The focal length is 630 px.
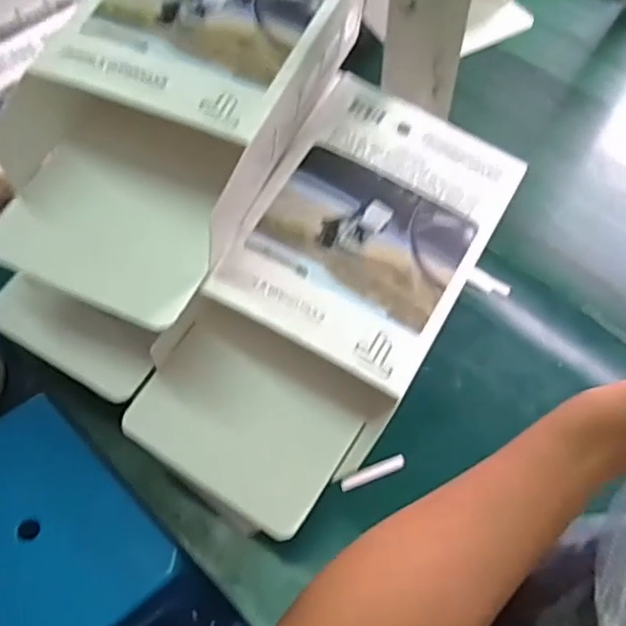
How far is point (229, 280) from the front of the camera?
34.9cm

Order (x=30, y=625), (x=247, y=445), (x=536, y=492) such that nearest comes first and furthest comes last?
(x=536, y=492), (x=247, y=445), (x=30, y=625)

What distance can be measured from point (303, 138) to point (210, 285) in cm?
11.0

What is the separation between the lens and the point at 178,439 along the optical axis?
38.3 cm

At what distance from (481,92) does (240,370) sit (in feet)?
1.369

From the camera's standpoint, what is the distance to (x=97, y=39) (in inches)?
13.31

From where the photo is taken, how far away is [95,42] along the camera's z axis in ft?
1.103

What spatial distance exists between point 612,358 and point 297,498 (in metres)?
0.270

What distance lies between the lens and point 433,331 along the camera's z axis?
337 mm

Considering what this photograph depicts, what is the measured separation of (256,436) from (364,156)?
0.598 feet

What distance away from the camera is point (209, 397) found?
0.392 meters

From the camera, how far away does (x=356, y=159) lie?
14.95 inches

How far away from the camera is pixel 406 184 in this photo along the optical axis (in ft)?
1.229

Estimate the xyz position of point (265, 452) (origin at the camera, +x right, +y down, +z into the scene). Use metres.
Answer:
(-0.029, 0.084, 0.377)

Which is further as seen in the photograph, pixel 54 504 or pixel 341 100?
pixel 54 504

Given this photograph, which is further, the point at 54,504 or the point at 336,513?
the point at 54,504

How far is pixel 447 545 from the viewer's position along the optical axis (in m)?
0.325

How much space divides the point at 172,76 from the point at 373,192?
0.128 metres

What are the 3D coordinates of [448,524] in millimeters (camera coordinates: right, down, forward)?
(71, 111, 329)

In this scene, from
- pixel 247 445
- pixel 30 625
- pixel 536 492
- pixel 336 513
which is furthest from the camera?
pixel 30 625

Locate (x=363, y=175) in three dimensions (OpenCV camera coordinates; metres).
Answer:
(0.030, -0.082, 0.374)

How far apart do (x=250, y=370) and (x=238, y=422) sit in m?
0.034
